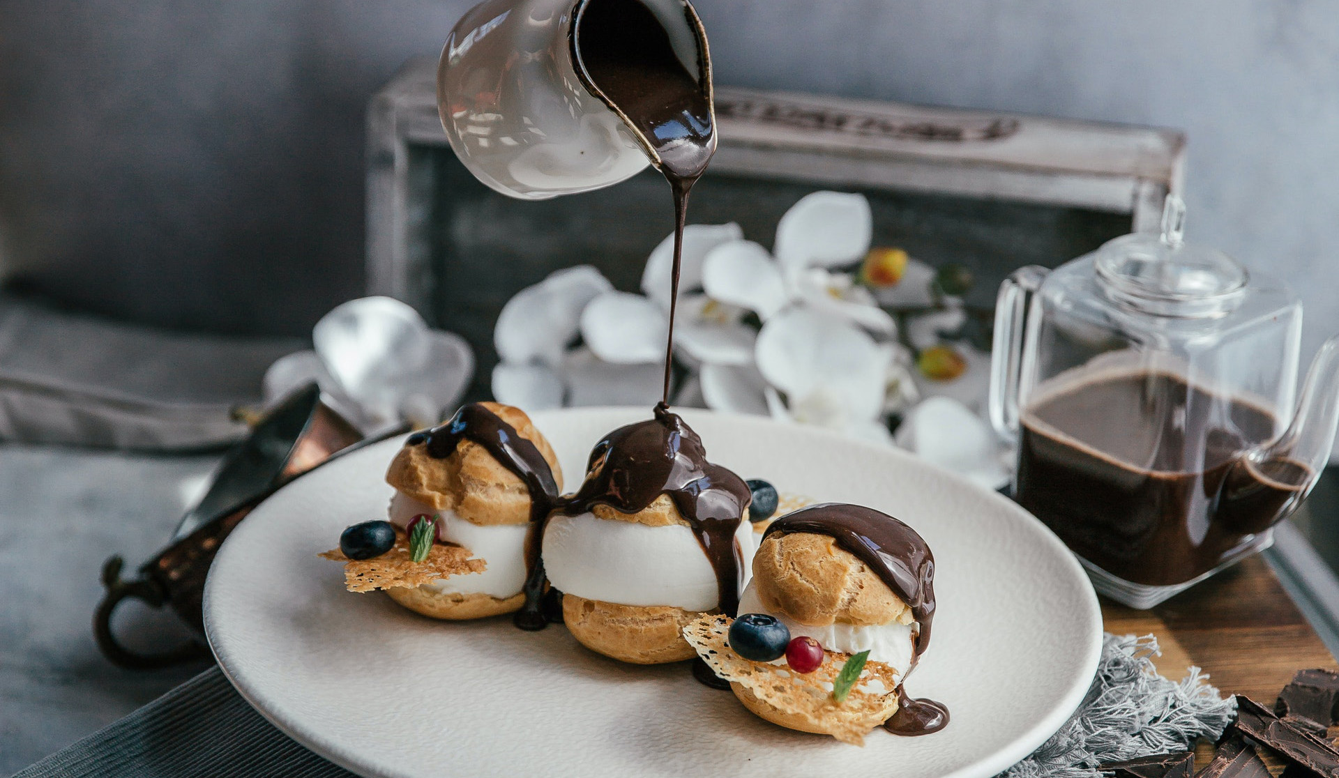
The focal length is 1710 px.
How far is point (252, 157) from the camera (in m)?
0.85
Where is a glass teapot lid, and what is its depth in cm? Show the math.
Position in the image: (1169, 272)
Endpoints: (1097, 256), (1245, 287)
Apparent span = sqrt((1245 - 1097)**2 + (287 - 256)**2) = 151 px
Physical span ~ 5.1 cm
Depth = focal length * physical span / apparent span = 1710 * 5.1 / 151 = 57.8 cm
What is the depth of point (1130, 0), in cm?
75.8
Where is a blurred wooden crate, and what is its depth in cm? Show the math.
Position in the image: (755, 180)
Endpoints: (367, 219), (1177, 166)
Apparent span = sqrt((1177 - 367)**2 + (219 - 166)**2) = 812 px
Physical span ~ 34.8 cm
Depth = focal length * physical span / apparent span = 1710 * 34.8 / 812 = 73.3 cm
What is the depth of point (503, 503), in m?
0.52
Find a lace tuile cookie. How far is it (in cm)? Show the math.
Position in the image: (798, 687)
Endpoints: (683, 634), (887, 717)
Apparent span = sqrt((887 - 683)**2 + (717 - 634)**2) = 220 px
Physical span ~ 6.0 cm
Depth = focal length * physical span / apparent span = 1710 * 6.0 / 220 = 46.6 cm
